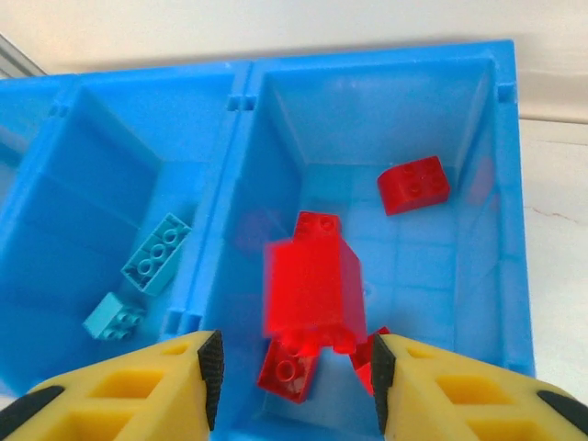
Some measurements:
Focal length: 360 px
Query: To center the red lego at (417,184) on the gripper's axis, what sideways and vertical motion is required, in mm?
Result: 90 millimeters right, then 24 millimeters down.
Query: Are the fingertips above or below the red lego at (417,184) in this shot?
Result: Below.
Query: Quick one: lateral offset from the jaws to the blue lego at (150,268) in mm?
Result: 120 millimeters left.
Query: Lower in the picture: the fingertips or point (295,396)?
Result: Point (295,396).
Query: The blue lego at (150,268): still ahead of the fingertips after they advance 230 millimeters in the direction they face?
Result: No.
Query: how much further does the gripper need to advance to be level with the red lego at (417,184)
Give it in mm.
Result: 184 millimeters.
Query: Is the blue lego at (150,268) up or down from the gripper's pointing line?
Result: Down.
